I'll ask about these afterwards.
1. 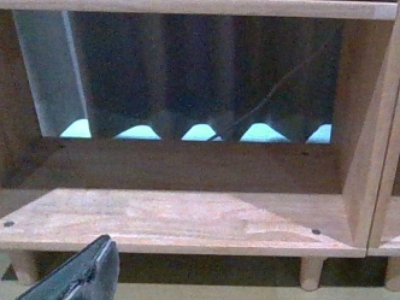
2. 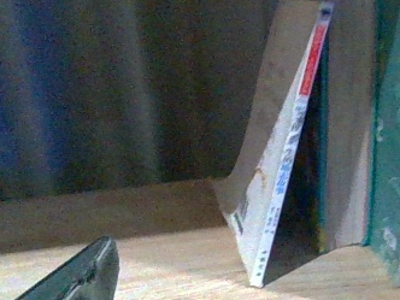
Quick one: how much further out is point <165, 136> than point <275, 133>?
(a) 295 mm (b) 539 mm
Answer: (a)
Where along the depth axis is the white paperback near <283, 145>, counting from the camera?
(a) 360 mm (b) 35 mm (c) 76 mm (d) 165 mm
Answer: (a)
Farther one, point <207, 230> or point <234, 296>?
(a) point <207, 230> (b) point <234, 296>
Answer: (a)
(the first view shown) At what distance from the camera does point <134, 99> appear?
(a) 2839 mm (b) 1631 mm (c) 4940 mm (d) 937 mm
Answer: (d)
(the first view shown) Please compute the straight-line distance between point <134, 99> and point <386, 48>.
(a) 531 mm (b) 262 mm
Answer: (a)
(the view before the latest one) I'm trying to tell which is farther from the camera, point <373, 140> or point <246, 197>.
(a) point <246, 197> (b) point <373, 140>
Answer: (a)
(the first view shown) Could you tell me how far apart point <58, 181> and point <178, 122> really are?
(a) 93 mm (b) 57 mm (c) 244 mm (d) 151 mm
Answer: (c)
